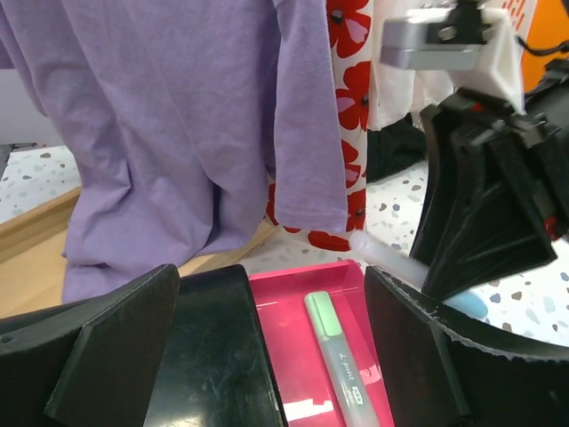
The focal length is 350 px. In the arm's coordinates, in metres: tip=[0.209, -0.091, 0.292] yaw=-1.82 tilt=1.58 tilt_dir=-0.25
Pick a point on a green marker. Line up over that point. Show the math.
Green marker: at (338, 357)
Where the gripper would land: (273, 359)
Gap right in the picture ≈ 0.050 m
Gap up in the picture ≈ 0.019 m
Picture right, in the arm's axes = (cos(yaw), sin(yaw)) = (cos(-1.82), sin(-1.82)) = (-0.247, -0.969)
Picture up, in the arm's axes = (-sin(yaw), cos(yaw)) = (0.969, -0.247)
Move = gap right · picture right + gap up · picture up = 0.050 · (-0.247, -0.969) + 0.019 · (0.969, -0.247) = (0.006, -0.053) m
Goal = tip + move = (0.209, -0.091) + (0.006, -0.053) = (0.215, -0.144) m
Length of the move = √(0.006² + (-0.053)²) = 0.053 m
Lined up already (within 0.02 m)? 0.053 ≥ 0.02, so no
